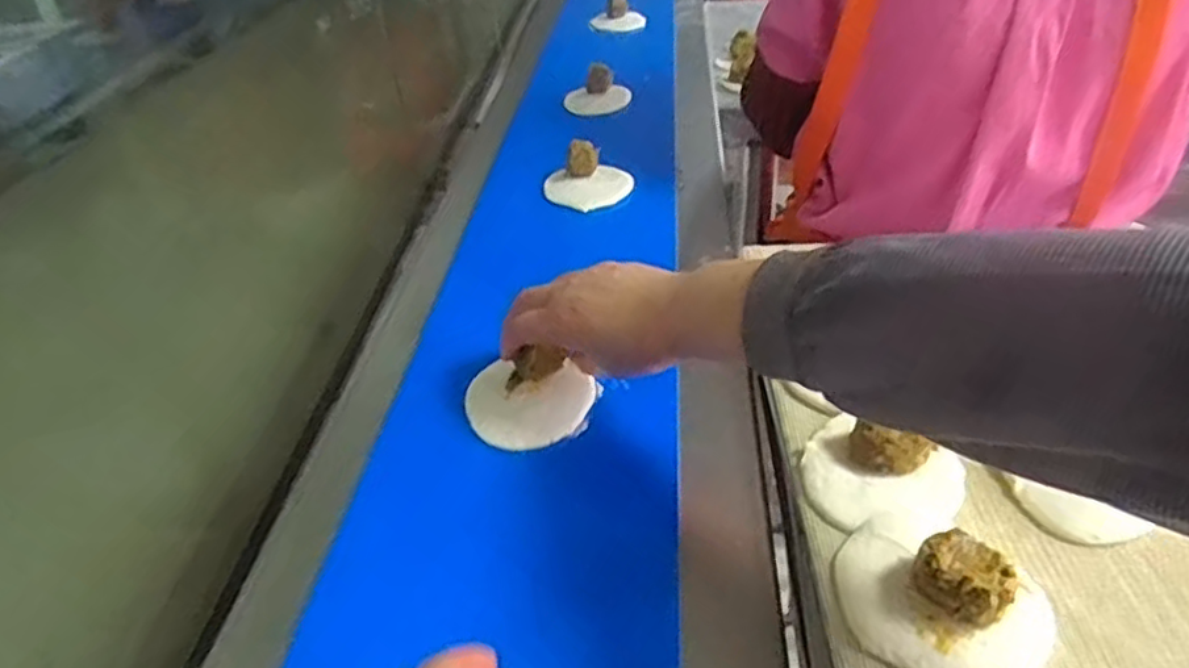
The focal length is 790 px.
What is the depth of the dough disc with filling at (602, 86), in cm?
101.0
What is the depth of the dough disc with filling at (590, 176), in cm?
78.6
